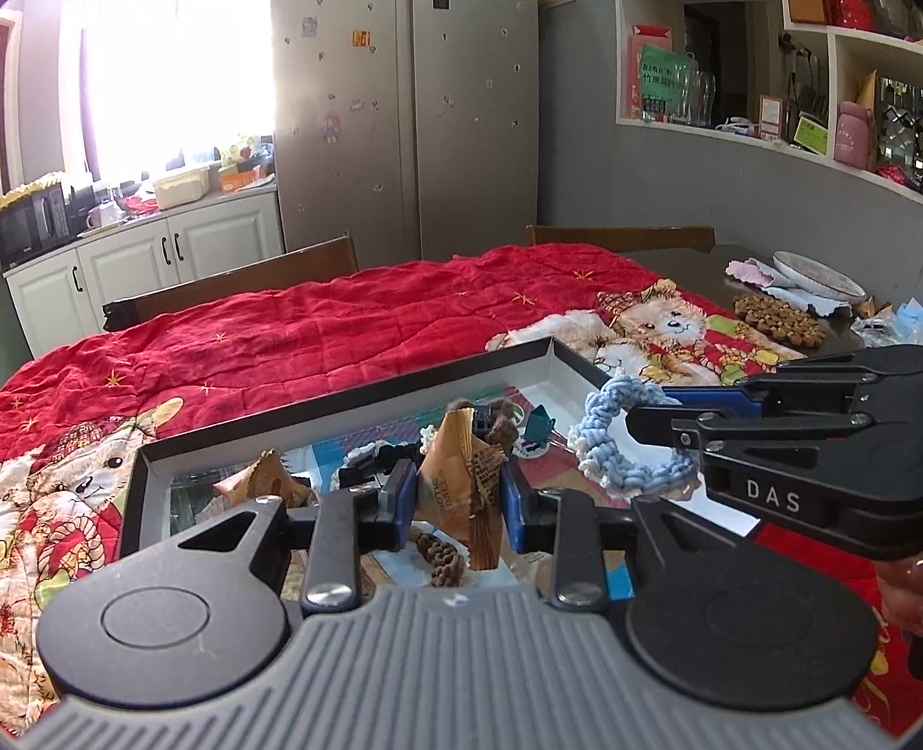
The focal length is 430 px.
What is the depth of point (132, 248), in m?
1.304
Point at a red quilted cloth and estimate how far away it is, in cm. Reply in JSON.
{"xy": [241, 355], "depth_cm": 39.3}
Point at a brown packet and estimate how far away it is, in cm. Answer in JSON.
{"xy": [460, 472], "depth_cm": 14.2}
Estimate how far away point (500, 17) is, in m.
1.110
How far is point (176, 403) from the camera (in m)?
0.329
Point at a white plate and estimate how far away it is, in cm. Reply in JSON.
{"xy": [815, 277], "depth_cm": 57.7}
